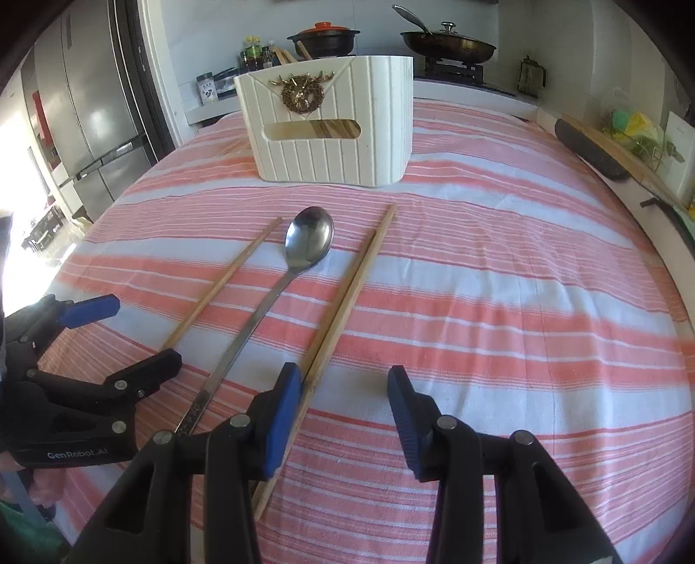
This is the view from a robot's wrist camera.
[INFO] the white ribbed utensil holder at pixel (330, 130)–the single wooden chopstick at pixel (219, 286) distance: 16 cm.
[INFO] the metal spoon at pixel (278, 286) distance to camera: 17 cm.
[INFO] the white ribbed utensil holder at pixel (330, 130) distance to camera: 20 cm.
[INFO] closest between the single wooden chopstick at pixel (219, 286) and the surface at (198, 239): The single wooden chopstick at pixel (219, 286).
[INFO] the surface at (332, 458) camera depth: 10 cm.
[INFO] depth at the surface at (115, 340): 15 cm.
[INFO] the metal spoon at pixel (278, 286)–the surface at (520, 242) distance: 19 cm.
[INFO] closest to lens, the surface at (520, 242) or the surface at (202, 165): The surface at (520, 242).
